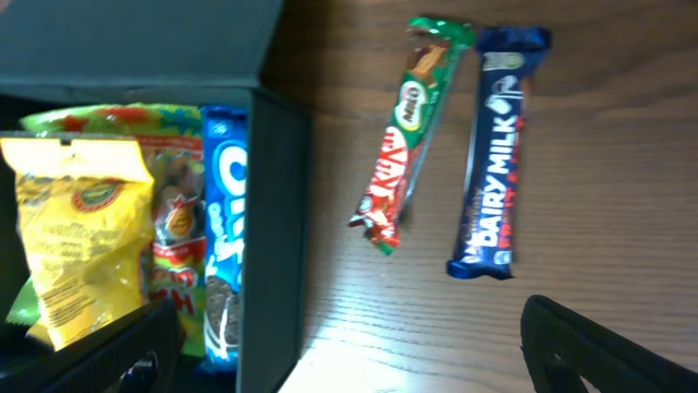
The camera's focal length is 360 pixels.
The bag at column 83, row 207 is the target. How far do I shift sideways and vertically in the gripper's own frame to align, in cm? 15.5cm left, 2.1cm down
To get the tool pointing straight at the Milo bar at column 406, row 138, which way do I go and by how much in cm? 3.4cm right, 1.6cm up
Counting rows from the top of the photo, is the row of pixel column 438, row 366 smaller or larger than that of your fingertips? larger
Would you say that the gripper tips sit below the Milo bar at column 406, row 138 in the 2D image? yep
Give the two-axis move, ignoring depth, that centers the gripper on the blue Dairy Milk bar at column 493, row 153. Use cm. 8.1cm right, 1.1cm up
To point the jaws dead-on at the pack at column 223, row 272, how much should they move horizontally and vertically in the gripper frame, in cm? 7.9cm left, 6.7cm down
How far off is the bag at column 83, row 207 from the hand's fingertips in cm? 19.2cm
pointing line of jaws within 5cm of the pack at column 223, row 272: nope
